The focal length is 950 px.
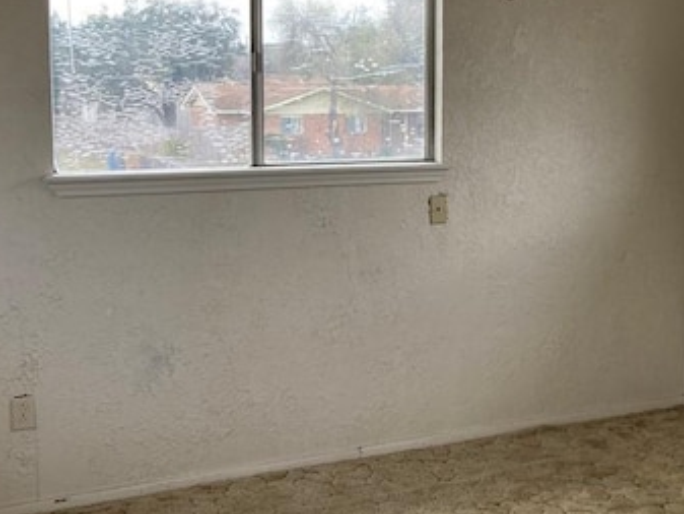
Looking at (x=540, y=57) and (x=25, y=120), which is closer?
(x=25, y=120)

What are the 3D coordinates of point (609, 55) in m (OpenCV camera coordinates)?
(1.15, -0.86, 3.94)

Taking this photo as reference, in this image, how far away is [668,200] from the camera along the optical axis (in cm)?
415

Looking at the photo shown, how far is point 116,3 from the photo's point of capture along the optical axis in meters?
3.32

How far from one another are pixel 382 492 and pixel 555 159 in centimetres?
152

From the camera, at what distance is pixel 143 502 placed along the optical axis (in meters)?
3.49

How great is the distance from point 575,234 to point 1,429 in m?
2.31

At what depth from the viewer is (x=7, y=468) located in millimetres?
3397

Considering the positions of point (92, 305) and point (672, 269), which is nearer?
point (92, 305)

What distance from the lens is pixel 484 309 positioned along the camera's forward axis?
392cm

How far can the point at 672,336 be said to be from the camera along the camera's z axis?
14.0ft

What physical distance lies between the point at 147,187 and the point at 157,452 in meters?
0.95

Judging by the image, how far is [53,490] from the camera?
3.46 meters

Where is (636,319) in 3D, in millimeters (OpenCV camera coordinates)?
(1314, 284, 4181)

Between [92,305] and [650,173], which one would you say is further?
[650,173]

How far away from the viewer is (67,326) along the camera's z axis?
11.1 feet

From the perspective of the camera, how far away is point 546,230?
397cm

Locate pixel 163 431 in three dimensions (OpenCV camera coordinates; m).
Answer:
(-0.63, 0.62, 3.57)

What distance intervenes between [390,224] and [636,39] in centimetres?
138

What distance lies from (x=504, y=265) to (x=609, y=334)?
0.63 metres

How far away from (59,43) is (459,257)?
66.7 inches
